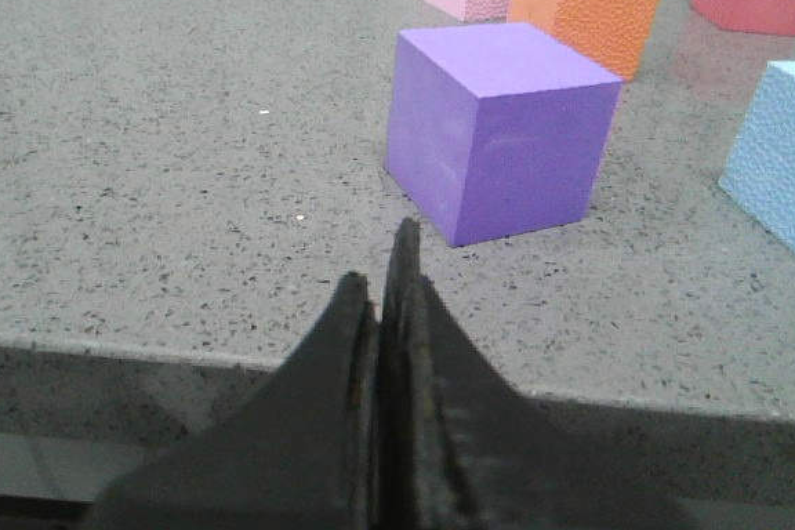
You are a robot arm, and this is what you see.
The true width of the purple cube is 82 millimeters.
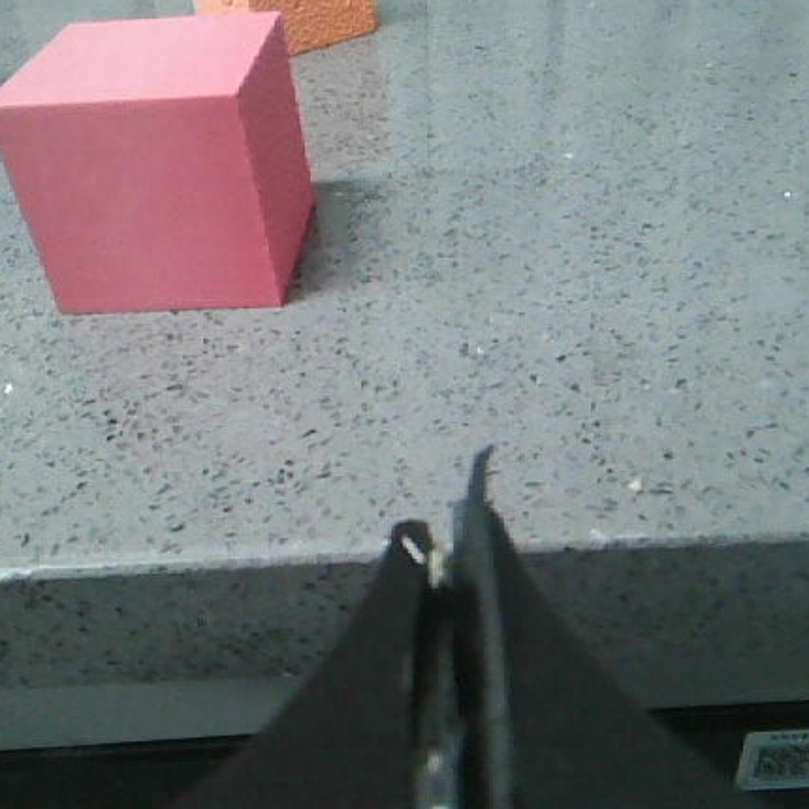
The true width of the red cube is 81 millimeters.
